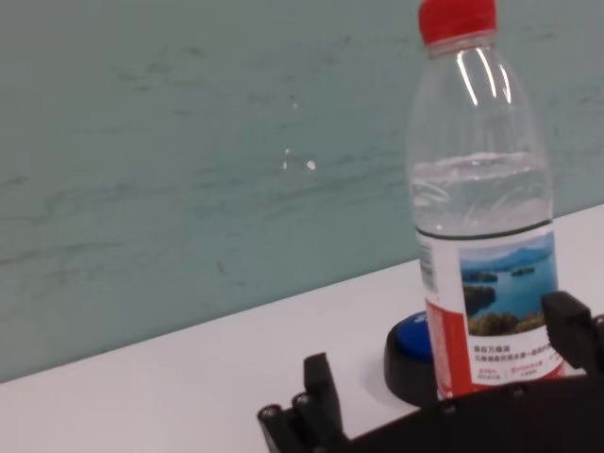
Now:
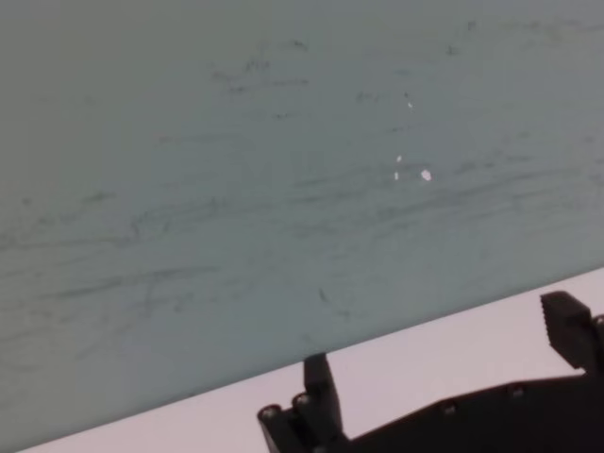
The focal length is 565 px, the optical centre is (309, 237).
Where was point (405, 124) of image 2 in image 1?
[291, 121]
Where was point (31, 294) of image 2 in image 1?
out of view
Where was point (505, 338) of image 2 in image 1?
[369, 301]
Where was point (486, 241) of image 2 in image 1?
[363, 222]
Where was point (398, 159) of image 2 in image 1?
[286, 151]
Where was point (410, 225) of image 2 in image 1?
[297, 207]
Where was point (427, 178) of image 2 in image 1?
[312, 168]
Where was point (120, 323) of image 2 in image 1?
[37, 289]
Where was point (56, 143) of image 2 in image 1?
out of view
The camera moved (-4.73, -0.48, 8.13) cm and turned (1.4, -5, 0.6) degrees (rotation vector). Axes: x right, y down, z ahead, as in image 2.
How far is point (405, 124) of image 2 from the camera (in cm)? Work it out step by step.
In image 1: (291, 121)
Lens distortion: small
With the camera's turn undone = (291, 121) rotated by (-1.4, 5, -0.6) degrees = (339, 135)
Shift in x = 339 - 405 = -66 px
Pixels from centre = 339 - 309 = 30 px
Depth = (focal length · move right - pixels from centre · move ahead) / shift = (565 · (-4.73) - 30 · 8.13) / (-66) = (-2672.45 - 243.9) / (-66) = -2916.35 / (-66) = 44.2 cm
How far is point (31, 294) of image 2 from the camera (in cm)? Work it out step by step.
In image 1: out of view, so can't triangulate
Estimated depth ≈ 39.1 cm
